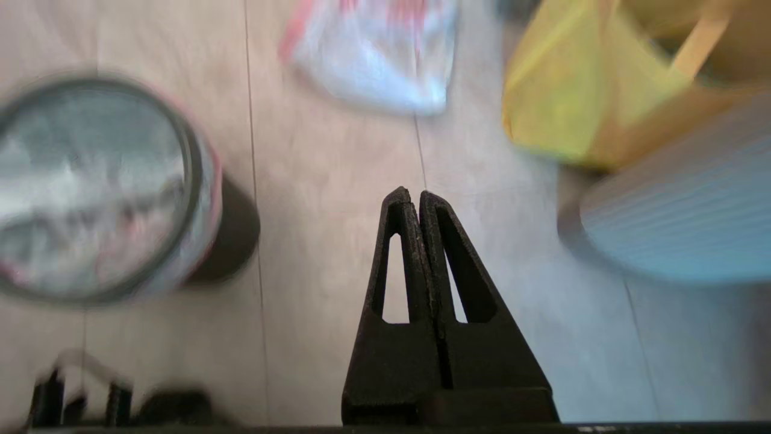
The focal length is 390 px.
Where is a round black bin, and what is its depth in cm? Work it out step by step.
Pixel: (129, 222)
Opposite edges: (129, 79), (129, 296)
Size in pixels = 296 - 79 = 217 px
Actual size: about 23.7 cm
Depth = focal length * actual size / size in pixels = 390 * 23.7 / 217 = 42.6 cm
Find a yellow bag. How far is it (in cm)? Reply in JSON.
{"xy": [603, 97], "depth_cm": 49.1}
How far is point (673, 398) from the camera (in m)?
0.582
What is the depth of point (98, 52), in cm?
77.7
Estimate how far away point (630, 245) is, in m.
0.471
